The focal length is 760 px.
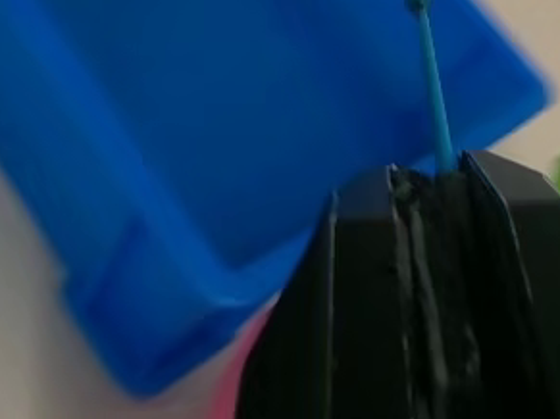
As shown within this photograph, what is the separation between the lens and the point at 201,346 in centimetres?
22.2

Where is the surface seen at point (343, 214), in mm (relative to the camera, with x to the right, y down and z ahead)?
(6, 0, 73)

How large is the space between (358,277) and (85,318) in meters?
0.189

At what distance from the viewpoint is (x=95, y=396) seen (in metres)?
0.232

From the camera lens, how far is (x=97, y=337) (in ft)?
0.786

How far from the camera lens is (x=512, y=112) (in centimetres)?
28.4

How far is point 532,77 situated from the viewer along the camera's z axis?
0.290 metres

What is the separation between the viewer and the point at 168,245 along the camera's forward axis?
189 mm

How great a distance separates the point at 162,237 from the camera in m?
0.189

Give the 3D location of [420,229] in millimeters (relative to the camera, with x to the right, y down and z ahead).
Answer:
(14, 2, 73)

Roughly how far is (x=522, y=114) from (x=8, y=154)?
7.17 inches

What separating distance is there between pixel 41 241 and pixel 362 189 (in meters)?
0.192

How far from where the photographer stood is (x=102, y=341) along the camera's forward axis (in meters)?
0.238

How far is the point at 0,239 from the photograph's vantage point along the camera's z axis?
24.4 centimetres

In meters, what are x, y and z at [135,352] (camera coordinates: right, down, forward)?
(-0.041, 0.041, 0.230)
